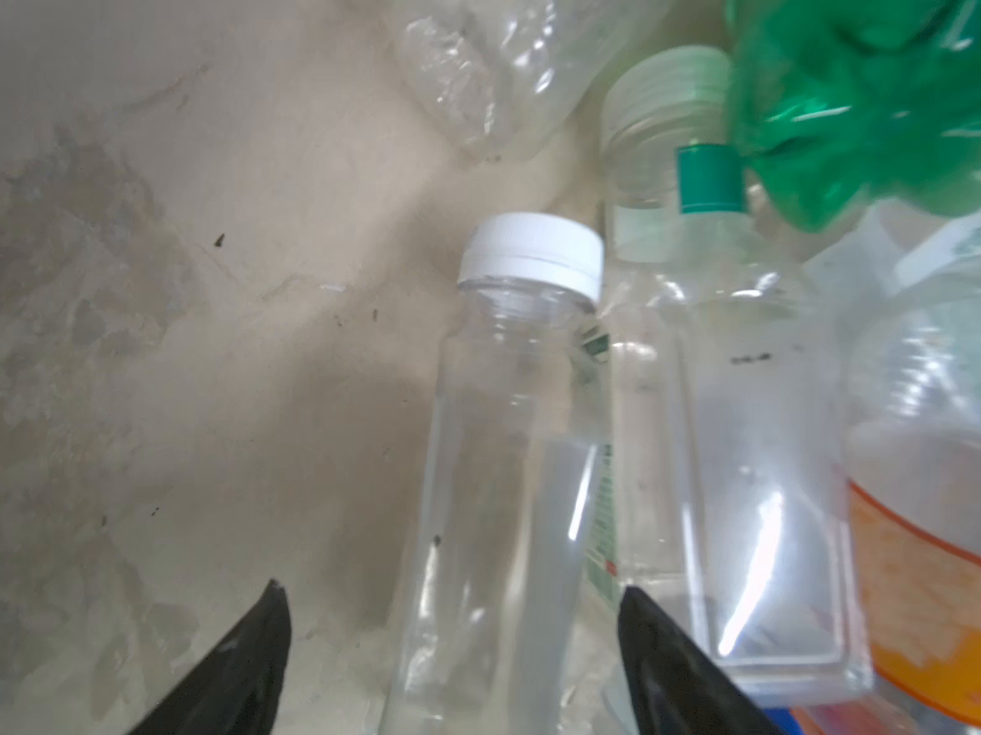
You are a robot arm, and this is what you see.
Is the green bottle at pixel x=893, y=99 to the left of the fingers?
No.
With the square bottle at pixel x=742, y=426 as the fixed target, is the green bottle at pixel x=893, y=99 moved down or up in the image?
Down.
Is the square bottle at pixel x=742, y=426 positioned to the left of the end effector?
No.
